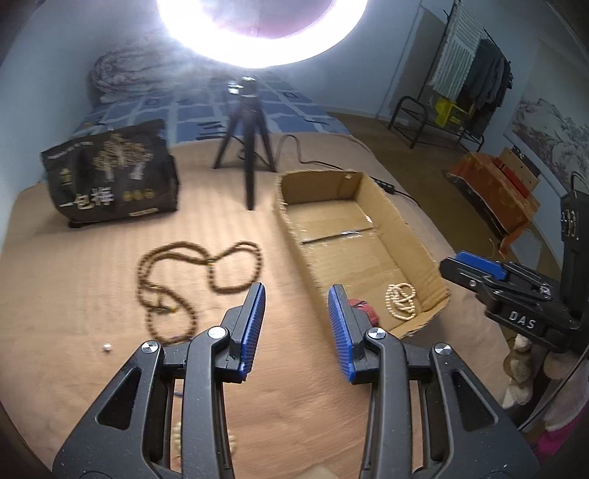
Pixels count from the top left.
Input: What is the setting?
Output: A table with a light brown covering in a room with a bed behind it.
Input: Distance from camera: which is greater, the blue checked quilt near (x=206, y=111) or the surface at (x=374, y=61)?
Output: surface at (x=374, y=61)
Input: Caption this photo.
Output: Robot grippers with blue-tipped fingers reach over a table with an open box, beads and a ring light.
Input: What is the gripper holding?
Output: nothing
Input: From where the camera sits, does the surface at (x=208, y=336) lie nearer than the surface at (x=158, y=154)? Return a boolean.
Output: True
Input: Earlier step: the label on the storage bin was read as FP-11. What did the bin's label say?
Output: FP-11
Input: How far does the cardboard box near (x=412, y=236) lie from the point of view of this shot (mm)? Digits only.
Output: 305
